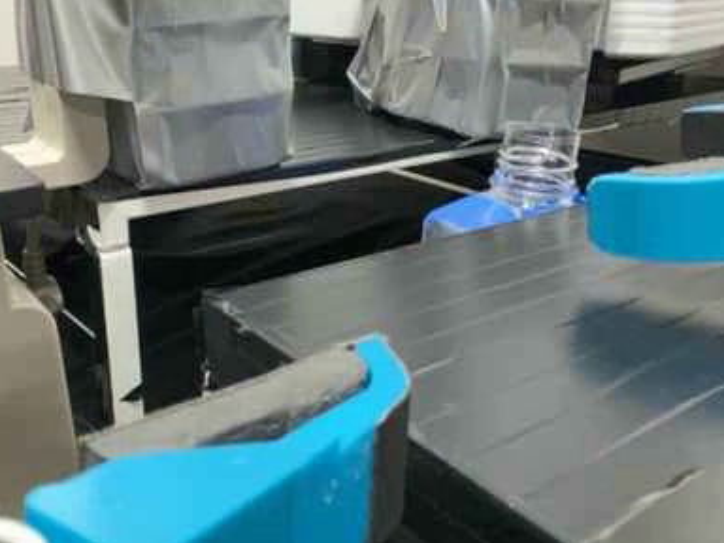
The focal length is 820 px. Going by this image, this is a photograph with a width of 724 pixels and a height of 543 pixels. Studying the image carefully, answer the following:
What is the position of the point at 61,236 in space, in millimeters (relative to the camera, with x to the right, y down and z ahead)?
(-144, -17, 383)

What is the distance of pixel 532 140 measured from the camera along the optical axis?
38.1 centimetres

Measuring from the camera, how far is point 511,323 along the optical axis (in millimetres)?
246

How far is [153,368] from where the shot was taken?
518 mm

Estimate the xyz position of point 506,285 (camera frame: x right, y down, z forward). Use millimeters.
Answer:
(46, 4, 271)

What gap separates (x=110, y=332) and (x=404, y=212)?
476 mm

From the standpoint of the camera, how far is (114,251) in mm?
364

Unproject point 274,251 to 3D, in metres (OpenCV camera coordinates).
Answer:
(-0.077, -0.017, 0.715)

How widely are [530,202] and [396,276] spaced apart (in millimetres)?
120

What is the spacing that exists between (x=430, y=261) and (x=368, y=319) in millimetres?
54

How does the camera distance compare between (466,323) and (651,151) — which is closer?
(466,323)

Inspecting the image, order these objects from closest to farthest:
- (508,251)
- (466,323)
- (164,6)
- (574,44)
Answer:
1. (466,323)
2. (508,251)
3. (164,6)
4. (574,44)

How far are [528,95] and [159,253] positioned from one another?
1.122 feet

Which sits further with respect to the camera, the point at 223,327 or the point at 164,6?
the point at 164,6

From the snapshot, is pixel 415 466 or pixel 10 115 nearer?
pixel 415 466

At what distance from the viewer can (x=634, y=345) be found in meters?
0.23

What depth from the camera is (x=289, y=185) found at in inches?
16.35

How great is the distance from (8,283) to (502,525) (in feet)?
0.77

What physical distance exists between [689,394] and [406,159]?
275 mm

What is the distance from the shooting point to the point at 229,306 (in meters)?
0.25

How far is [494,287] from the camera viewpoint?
0.27 meters

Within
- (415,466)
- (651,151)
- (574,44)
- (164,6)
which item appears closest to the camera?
(415,466)

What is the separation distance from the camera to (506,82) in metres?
0.46
